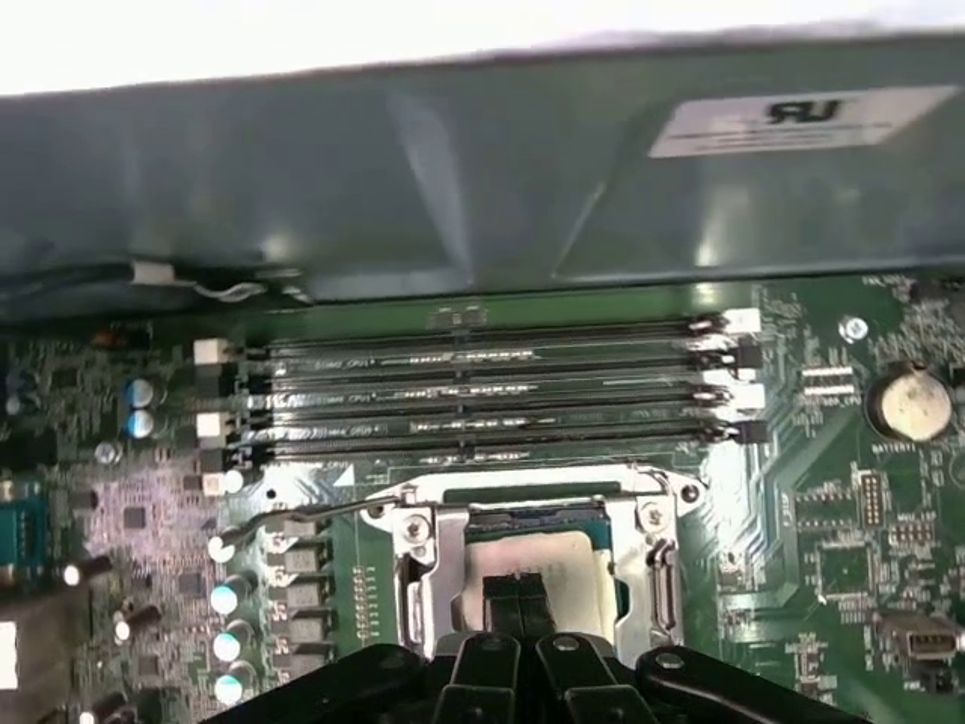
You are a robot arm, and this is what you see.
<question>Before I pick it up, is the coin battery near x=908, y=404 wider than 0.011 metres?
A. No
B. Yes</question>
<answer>B. Yes</answer>
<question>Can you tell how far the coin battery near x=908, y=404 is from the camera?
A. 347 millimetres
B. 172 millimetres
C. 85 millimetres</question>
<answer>B. 172 millimetres</answer>
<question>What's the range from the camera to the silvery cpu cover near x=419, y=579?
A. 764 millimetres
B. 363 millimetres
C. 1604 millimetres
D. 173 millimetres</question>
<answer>D. 173 millimetres</answer>
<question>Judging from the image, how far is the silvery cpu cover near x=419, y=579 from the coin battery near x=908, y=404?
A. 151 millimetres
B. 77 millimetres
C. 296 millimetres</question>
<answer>A. 151 millimetres</answer>
